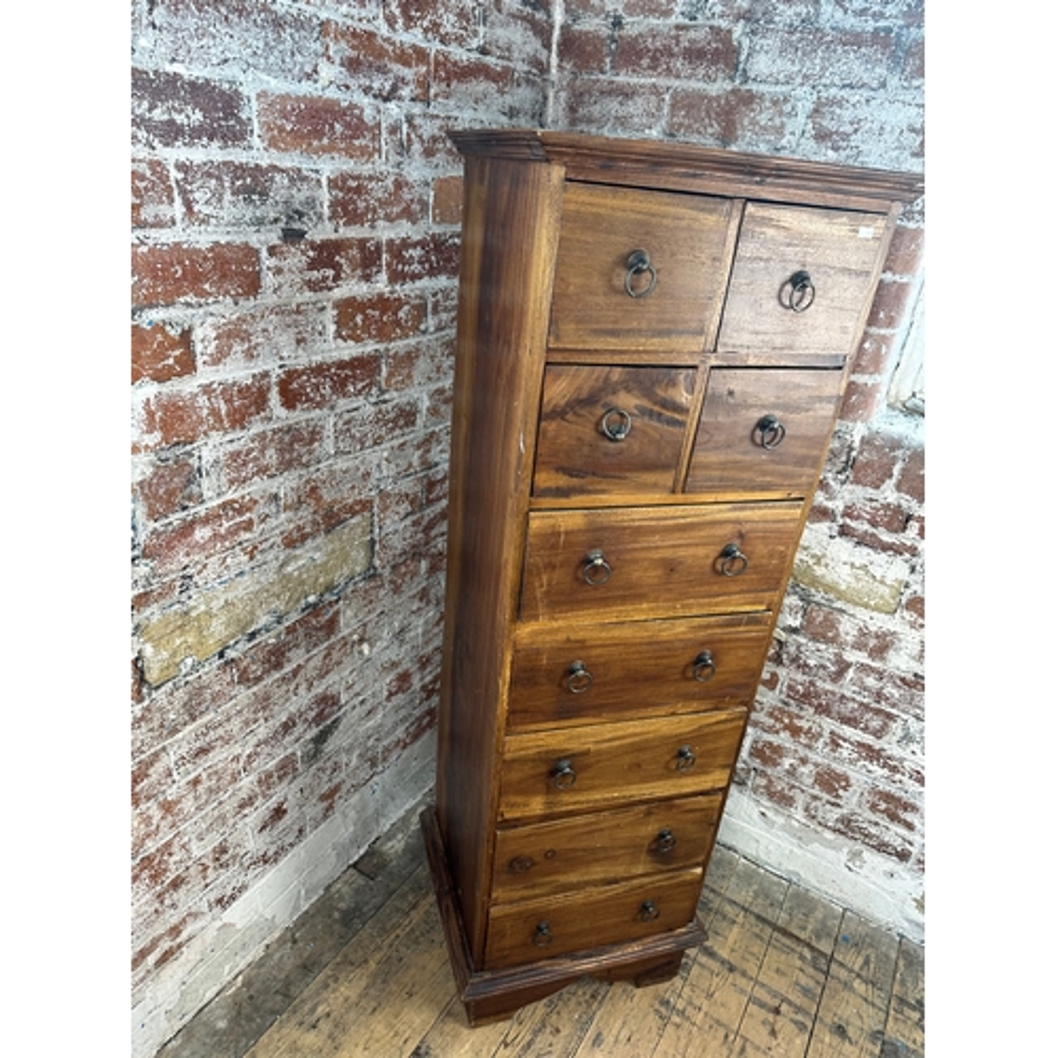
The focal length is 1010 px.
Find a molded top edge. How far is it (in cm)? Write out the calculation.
Pixel: (686, 163)
Edge pixels: (449, 134), (923, 185)
Apparent span = sqrt((923 - 449)**2 + (185 - 134)**2) = 477 px
Real span ~ 55.4 cm
Distance = focal length * real span / apparent span = 1010 * 55.4 / 477 = 117.3 cm
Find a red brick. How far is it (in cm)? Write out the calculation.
Pixel: (248, 195)
Edge pixels: (176, 185), (322, 202)
Apparent span = sqrt((322 - 176)**2 + (202 - 185)**2) = 147 px
Real span ~ 18.9 cm
Distance = focal length * real span / apparent span = 1010 * 18.9 / 147 = 129.9 cm
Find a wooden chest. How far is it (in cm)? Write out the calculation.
Pixel: (621, 525)
Edge pixels: (538, 995), (690, 151)
Apparent span = sqrt((690 - 538)**2 + (995 - 151)**2) = 858 px
Real span ~ 117.4 cm
Distance = focal length * real span / apparent span = 1010 * 117.4 / 858 = 138.2 cm
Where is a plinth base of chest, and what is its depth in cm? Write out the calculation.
Pixel: (546, 972)
Edge pixels: (445, 934), (671, 978)
Apparent span = sqrt((671 - 445)**2 + (978 - 934)**2) = 230 px
Real span ~ 39.0 cm
Distance = focal length * real span / apparent span = 1010 * 39.0 / 230 = 171.3 cm
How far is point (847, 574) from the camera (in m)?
1.778
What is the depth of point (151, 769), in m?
1.440
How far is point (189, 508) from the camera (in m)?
1.362
